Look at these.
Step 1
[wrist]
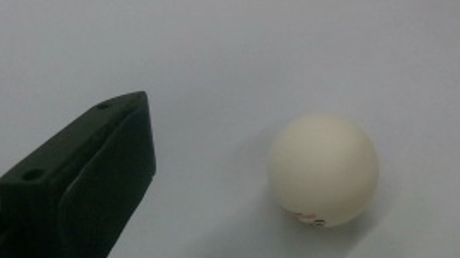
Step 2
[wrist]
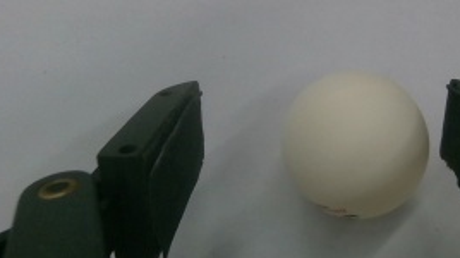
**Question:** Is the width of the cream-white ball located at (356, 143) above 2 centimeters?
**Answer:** yes

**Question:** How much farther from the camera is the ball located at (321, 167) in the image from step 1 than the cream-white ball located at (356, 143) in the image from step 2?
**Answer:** 3.2 centimeters

